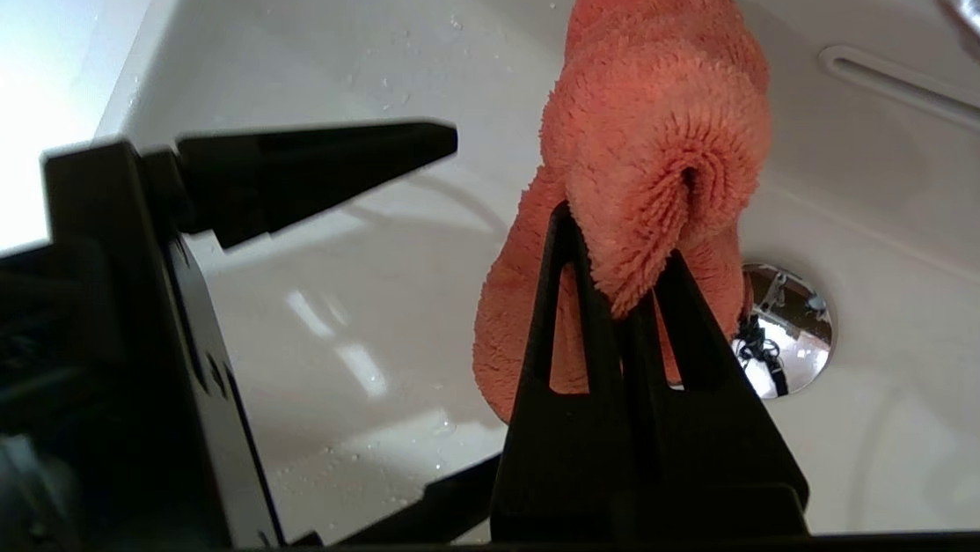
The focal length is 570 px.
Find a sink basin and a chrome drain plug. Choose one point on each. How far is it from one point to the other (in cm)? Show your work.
Sink basin: at (923, 412), depth ~ 24.8 cm
Chrome drain plug: at (787, 332), depth ~ 26.6 cm
Gap in the image plane ~ 6.3 cm
Depth gap = 26.6 - 24.8 = 1.8 cm
Distance = sqrt(gap in the image plane**2 + depth gap**2) = sqrt(6.3**2 + 1.8**2) = 6.6 cm
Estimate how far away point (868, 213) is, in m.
0.25
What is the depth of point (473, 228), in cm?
30.2
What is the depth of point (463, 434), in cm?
30.1
